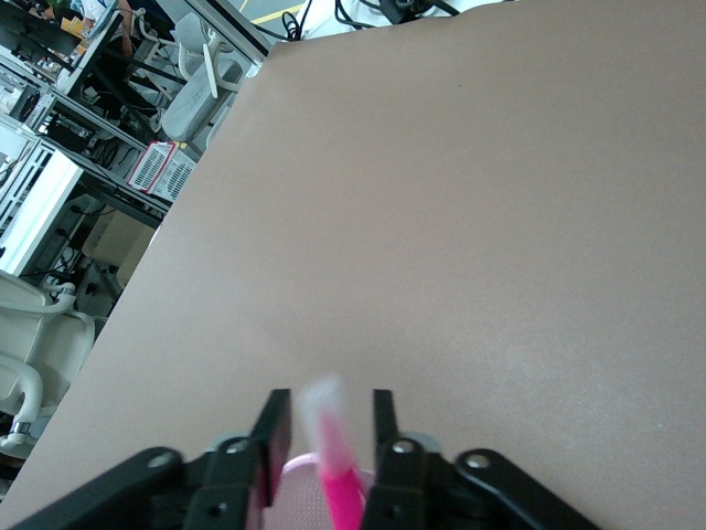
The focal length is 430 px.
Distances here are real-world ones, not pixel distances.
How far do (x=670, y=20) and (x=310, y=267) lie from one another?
0.336 m

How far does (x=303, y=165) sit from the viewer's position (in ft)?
1.671

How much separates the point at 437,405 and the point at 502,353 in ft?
0.179

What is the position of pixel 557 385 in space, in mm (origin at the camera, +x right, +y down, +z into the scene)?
(114, 66, 241)

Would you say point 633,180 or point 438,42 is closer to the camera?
point 633,180

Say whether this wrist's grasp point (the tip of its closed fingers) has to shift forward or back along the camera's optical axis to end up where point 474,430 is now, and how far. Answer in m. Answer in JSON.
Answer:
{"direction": "forward", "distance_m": 0.095}

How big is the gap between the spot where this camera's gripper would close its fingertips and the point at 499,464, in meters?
0.074

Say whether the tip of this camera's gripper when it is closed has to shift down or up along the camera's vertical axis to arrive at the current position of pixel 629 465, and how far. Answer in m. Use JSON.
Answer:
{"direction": "down", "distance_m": 0.033}

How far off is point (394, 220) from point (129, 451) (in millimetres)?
407

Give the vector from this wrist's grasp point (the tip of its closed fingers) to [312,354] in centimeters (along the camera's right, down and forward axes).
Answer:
(-2.7, 1.1, 20.6)

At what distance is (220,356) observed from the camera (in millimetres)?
456

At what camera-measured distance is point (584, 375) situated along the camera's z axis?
234mm

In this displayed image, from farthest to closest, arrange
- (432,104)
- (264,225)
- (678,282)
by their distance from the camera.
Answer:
1. (264,225)
2. (432,104)
3. (678,282)

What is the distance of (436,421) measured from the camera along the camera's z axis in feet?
0.908

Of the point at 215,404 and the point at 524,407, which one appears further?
the point at 215,404

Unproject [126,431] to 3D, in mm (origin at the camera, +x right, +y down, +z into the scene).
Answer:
(-279, 196, 514)

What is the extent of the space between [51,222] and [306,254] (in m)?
1.614

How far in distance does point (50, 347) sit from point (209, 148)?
1.245 meters

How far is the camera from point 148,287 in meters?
0.642

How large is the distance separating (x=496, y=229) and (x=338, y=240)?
15.9cm

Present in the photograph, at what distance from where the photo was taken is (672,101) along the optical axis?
266mm

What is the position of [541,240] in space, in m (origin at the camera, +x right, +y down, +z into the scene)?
(0.123, -0.020, 0.283)

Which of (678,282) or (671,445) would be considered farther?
(678,282)

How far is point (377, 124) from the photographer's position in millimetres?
452

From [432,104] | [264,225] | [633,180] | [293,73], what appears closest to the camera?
[633,180]

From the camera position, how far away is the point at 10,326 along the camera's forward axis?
1.420 metres

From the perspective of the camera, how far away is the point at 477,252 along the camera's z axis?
0.310 m
